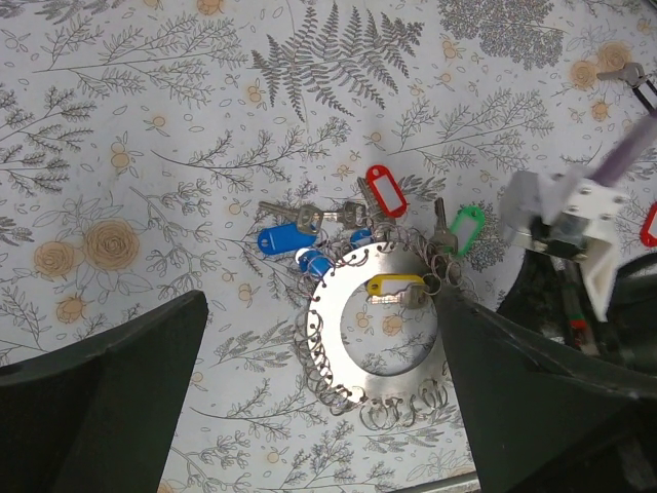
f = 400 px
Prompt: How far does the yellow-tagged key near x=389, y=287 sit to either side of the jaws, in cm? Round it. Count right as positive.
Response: 5

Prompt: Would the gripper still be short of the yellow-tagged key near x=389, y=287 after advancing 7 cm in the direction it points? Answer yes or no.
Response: Yes

